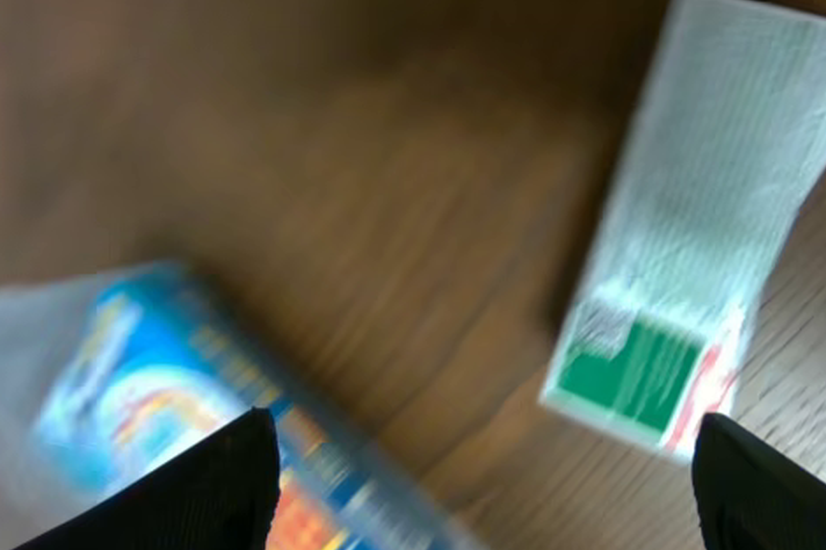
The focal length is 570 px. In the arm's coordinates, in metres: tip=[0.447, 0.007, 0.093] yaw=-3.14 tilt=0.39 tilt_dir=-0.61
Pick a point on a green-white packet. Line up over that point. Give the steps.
Green-white packet: at (765, 69)
Going straight down, the gripper lands at: (569, 320)
Offset right in the picture ≈ 0.045 m
Offset up in the picture ≈ 0.069 m
Picture right, in the arm's axes = (cos(yaw), sin(yaw)) = (cos(-3.14), sin(-3.14)) = (-1.000, -0.002)
Picture up, in the arm's axes = (-sin(yaw), cos(yaw)) = (0.002, -1.000)
Move = offset right · picture right + offset up · picture up = 0.045 · (-1.000, -0.002) + 0.069 · (0.002, -1.000) = (-0.045, -0.069) m
Goal = tip + move = (0.447, 0.007) + (-0.045, -0.069) = (0.402, -0.062) m
Length of the move = √((-0.045)² + (-0.069)²) = 0.082 m
Lined up before moving (within 0.02 m)? 0.082 ≥ 0.02, so no
